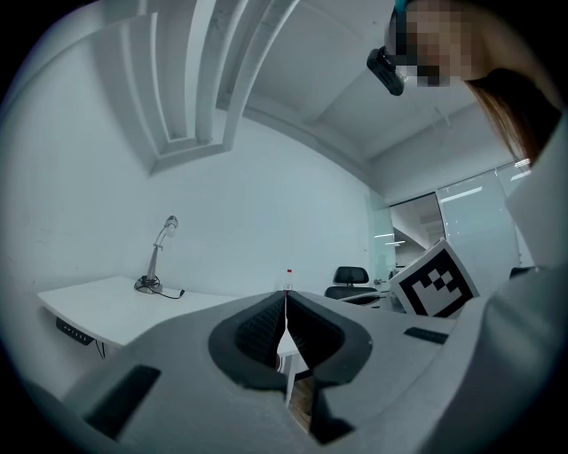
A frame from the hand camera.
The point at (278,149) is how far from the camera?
Around 1.27 m.
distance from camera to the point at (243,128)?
Around 1.13 m.
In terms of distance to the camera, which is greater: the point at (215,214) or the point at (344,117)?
The point at (344,117).
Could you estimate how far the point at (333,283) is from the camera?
Around 1.26 m.
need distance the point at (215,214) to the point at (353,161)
Around 2.59 m.
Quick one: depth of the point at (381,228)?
Around 1.94 m.
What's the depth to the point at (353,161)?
Around 2.28 m.
